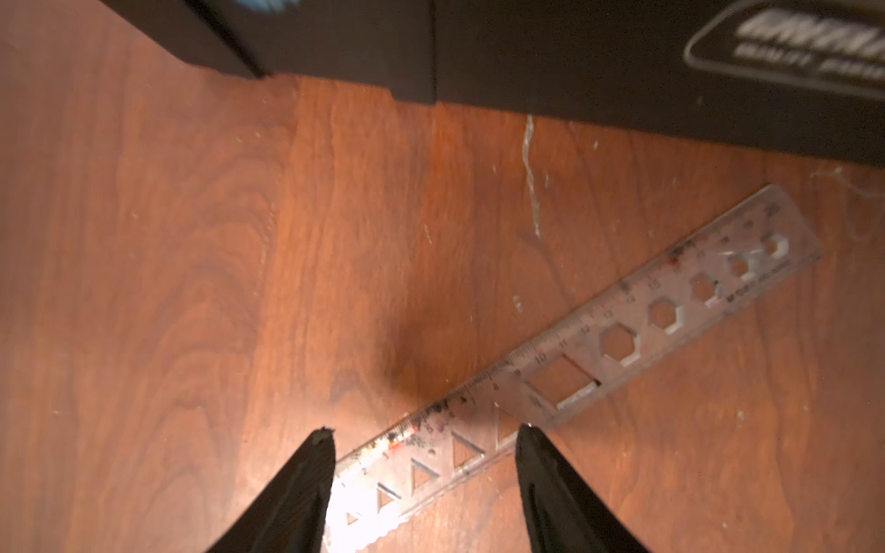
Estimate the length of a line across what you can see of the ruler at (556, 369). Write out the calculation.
True size ~ 3.2 cm
Edges: (535, 336), (582, 410)
Apparent size = sqrt((582 - 535)**2 + (410 - 336)**2) = 88 px
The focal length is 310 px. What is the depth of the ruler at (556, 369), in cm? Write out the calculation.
Distance = focal length * true size / apparent size = 310 * 3.2 / 88 = 11.3 cm
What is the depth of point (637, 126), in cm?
10.8
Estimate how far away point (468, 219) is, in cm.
12.2
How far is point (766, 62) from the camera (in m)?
0.071
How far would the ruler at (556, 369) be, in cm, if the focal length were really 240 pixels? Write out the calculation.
Distance = focal length * true size / apparent size = 240 * 3.2 / 88 = 8.7 cm
